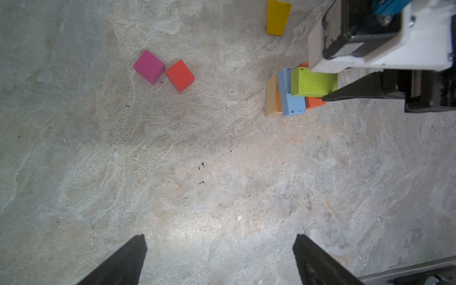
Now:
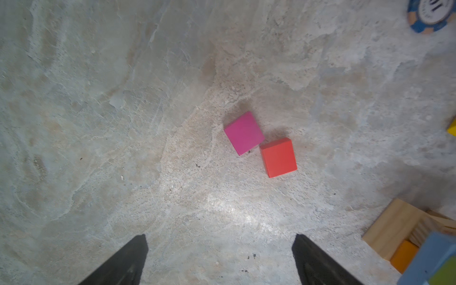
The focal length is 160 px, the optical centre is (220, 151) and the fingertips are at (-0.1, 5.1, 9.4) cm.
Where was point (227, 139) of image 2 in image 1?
[142, 77]
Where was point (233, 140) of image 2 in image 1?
[144, 73]
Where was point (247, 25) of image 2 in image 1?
[126, 6]
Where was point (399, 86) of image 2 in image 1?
[229, 17]
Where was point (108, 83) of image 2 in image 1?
[33, 66]
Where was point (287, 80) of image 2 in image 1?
[165, 30]
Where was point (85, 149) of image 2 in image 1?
[22, 126]
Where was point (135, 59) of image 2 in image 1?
[52, 43]
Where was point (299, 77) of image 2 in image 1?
[172, 26]
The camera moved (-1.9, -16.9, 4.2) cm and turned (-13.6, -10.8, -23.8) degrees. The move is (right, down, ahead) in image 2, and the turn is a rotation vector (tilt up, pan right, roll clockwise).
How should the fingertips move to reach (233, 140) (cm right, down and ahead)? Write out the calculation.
Same point in image 1: (144, 73)
Lens distortion: small
Corrected for the turn = (144, 73) rotated by (13.6, 10.8, 23.8) degrees = (217, 3)
Parallax in y = 3 - 140 = -137 px
Pixels from centre = 3 - 151 = -148 px
Depth = (focal length · move down - pixels from centre · move ahead) / parallax = (160 · (-16.9) - (-148) · 4.2) / (-137) = (-2704 - (-621.6)) / (-137) = -2082.4 / (-137) = 15.2 cm
Right of the camera = (x - centre x) · depth / focal length = (233 - 220) · 15.2 / 160 = 1.2 cm
Down from the camera = (y - centre y) · depth / focal length = (140 - 151) · 15.2 / 160 = -1.0 cm
From the fingertips = (right, down, depth) - fingertips = (1.2, -1.0, 15.2) - (-0.1, 5.1, 9.4) = (1.3, -6.1, 5.8) cm
Would the fingertips close on that exact spot? no
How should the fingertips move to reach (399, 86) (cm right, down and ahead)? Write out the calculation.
Same point in image 1: (229, 17)
Lens distortion: small, but non-square pixels can throw off triangulation
Depth ≈ 15.4 cm
Right of the camera ≈ 17.3 cm
Down from the camera ≈ -5.9 cm
From the fingertips = (right, down, depth) - fingertips = (17.3, -5.9, 15.4) - (-0.1, 5.1, 9.4) = (17.4, -11.0, 6.0) cm
Would the fingertips close on that exact spot? no
